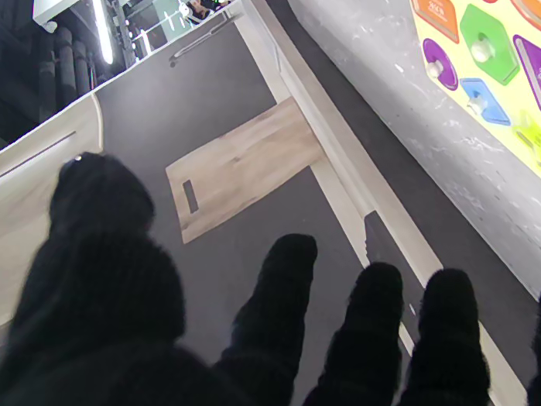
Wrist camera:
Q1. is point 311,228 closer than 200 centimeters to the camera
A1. Yep

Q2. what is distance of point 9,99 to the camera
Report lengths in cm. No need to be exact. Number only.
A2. 319

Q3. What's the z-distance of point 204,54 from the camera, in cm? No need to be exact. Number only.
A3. 109

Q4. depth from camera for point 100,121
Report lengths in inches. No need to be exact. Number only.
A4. 44

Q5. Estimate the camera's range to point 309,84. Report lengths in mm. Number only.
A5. 862

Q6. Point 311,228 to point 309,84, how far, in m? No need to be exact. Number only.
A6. 0.33

